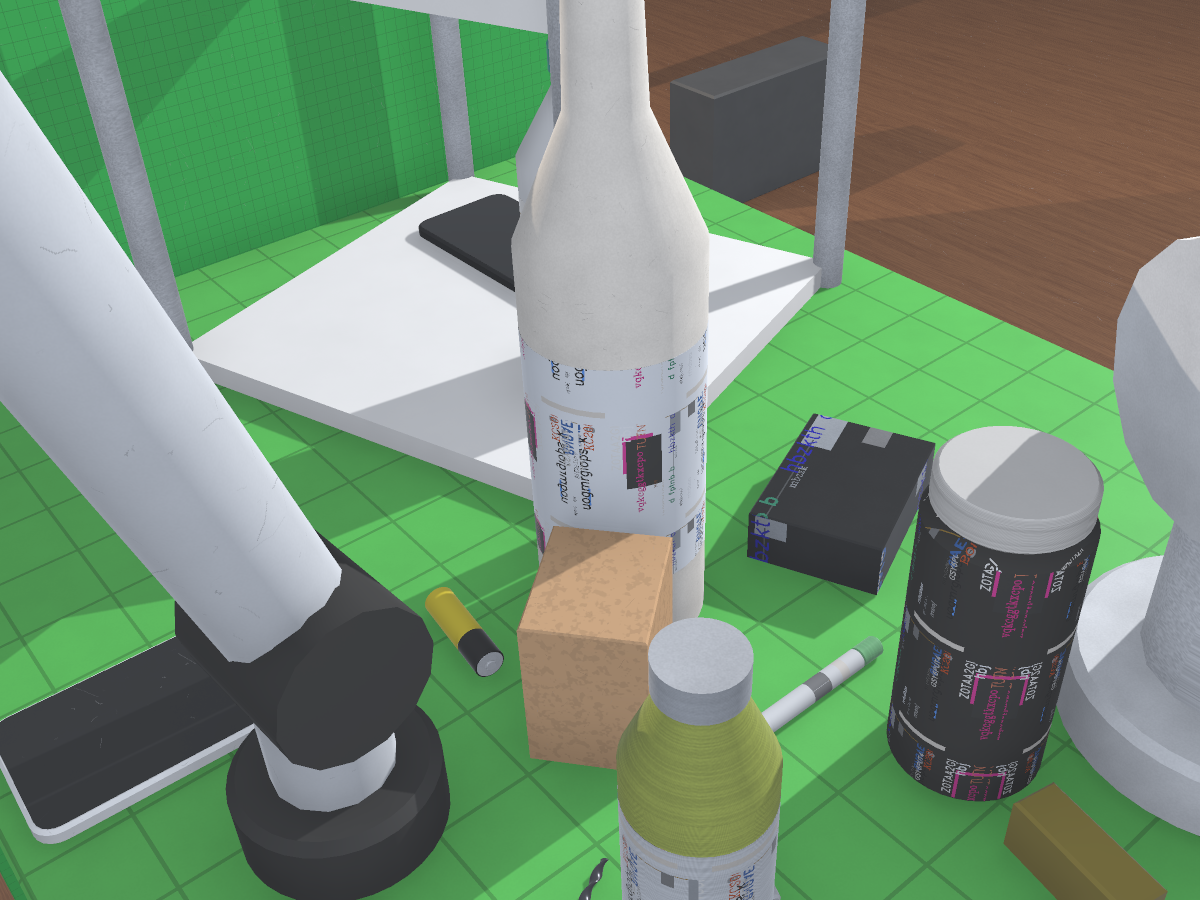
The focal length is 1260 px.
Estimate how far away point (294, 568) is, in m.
0.390
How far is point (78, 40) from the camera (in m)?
0.636
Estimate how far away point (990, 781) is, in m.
0.477
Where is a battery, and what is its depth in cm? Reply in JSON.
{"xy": [464, 632], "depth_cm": 55.7}
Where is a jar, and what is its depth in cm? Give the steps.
Location: (992, 609)
Edges: (906, 592), (1074, 634)
Size in the image = sqrt((1074 - 906)^2 + (634 - 592)^2) = 173 px
Real size: about 5.8 cm
Depth = focal length * real size / size in the image = 1260 * 5.8 / 173 = 42.2 cm
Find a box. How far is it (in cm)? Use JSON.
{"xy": [841, 502], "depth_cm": 59.7}
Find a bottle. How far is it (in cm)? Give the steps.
Location: (699, 773)
Edges: (616, 758), (782, 758)
Size in the image = 782 - 616 = 166 px
Real size: about 5.0 cm
Depth = focal length * real size / size in the image = 1260 * 5.0 / 166 = 38.0 cm
